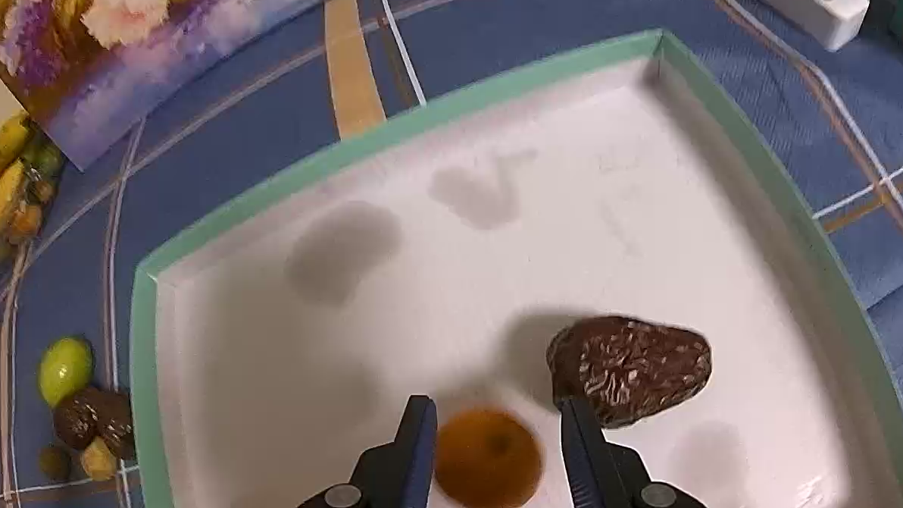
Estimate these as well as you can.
### Order the white tray and the brown fruit @ (633, 369) by distance to the camera: which is closest?
the brown fruit

### Any idea how wide the brown fruit @ (633, 369) is?
around 0.033 m

### Judging from the image, how far is the white tray @ (423, 252) from the brown fruit @ (633, 369)?
around 0.102 m

